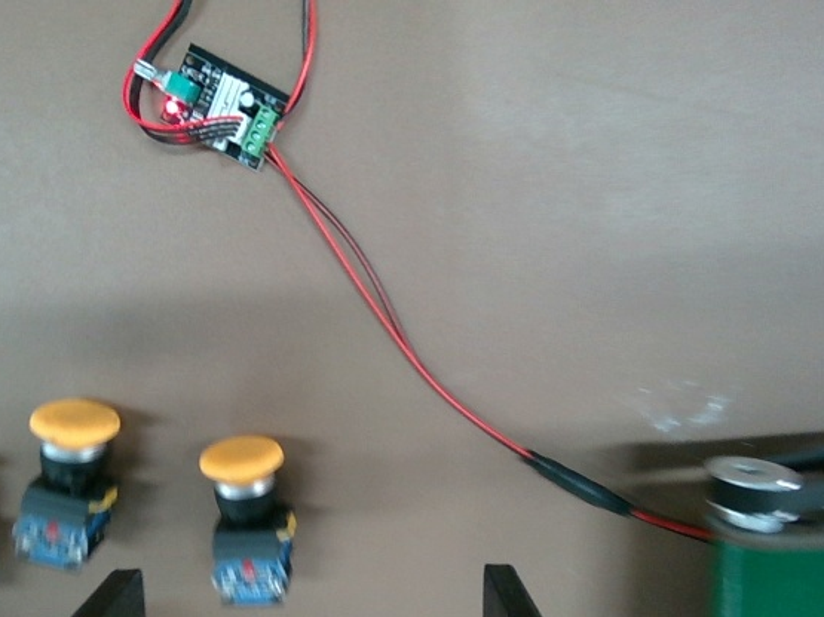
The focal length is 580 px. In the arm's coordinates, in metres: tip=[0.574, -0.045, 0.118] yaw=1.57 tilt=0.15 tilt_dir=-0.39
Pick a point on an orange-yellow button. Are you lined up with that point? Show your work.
Orange-yellow button: pixel (73, 423)
Spot straight below the gripper: (347, 429)
Offset right in the picture: about -0.126 m
Offset up in the picture: about 0.012 m
Picture right, in the arm's axes = (cos(yaw), sin(yaw)) = (cos(1.57), sin(1.57)) = (0.001, 1.000)
Picture up, in the arm's axes = (-sin(yaw), cos(yaw)) = (-1.000, 0.001)
Move = offset right * picture right + offset up * picture up = -0.126 * (0.001, 1.000) + 0.012 * (-1.000, 0.001) = (-0.012, -0.126) m
New position = tip + move = (0.574, -0.045) + (-0.012, -0.126) = (0.562, -0.171) m
Distance to move = sqrt((-0.012)^2 + (-0.126)^2) = 0.127 m
Lined up (within 0.02 m)? 0.127 >= 0.02, so no
